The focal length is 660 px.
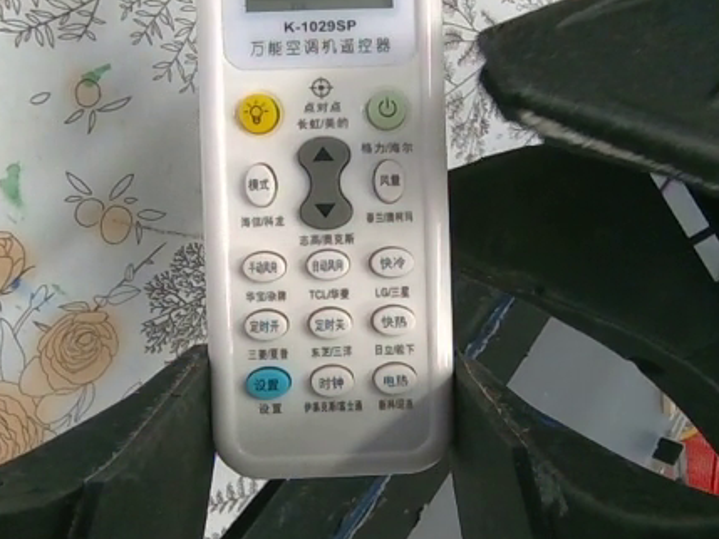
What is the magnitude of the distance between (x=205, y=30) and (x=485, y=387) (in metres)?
0.086

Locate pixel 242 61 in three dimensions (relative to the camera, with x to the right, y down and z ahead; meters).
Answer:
(-0.023, -0.040, 0.127)

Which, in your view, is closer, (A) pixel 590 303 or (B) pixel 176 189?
(A) pixel 590 303

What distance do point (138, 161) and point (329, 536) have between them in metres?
0.221

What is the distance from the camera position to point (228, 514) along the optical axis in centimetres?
27.6

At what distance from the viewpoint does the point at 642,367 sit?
16.8 cm

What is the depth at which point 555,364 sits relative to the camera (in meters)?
0.500

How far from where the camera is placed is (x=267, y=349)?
0.128m

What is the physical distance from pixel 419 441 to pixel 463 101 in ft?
0.802

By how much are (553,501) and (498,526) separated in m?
0.028

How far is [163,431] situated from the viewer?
0.098 meters

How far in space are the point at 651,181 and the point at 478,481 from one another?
0.319 ft

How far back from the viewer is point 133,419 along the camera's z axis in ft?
0.320

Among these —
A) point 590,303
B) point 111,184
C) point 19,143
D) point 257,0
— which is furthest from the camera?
point 111,184

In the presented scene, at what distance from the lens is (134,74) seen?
8.14 inches

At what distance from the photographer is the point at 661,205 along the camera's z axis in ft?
0.548

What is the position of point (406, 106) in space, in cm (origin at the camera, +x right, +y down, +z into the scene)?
(0.9, -3.1, 12.7)

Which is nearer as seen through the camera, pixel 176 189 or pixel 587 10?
pixel 587 10

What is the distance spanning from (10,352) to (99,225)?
0.047 metres

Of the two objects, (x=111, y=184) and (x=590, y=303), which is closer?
(x=590, y=303)

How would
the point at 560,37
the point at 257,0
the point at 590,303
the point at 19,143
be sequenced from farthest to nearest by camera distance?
the point at 19,143
the point at 590,303
the point at 257,0
the point at 560,37

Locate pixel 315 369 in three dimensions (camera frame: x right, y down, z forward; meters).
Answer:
(-0.009, 0.020, 0.128)

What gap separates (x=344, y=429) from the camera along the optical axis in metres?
0.129
